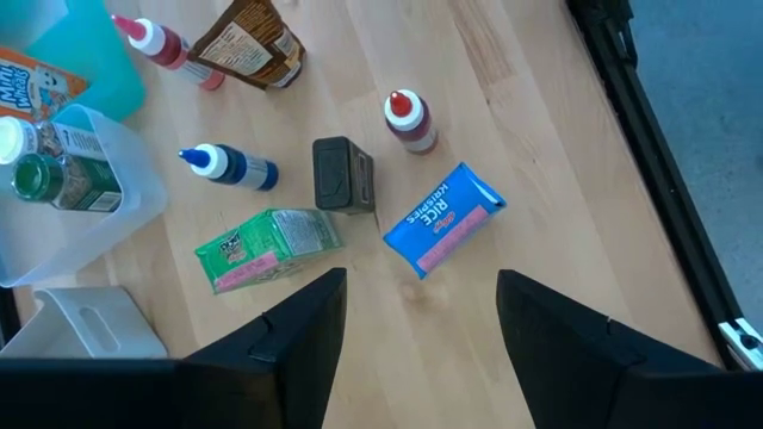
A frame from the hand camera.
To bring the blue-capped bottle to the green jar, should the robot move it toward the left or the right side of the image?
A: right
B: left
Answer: B
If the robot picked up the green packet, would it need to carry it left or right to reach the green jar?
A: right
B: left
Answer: B
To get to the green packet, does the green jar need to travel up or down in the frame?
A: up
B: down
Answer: B
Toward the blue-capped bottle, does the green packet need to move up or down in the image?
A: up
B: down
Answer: A
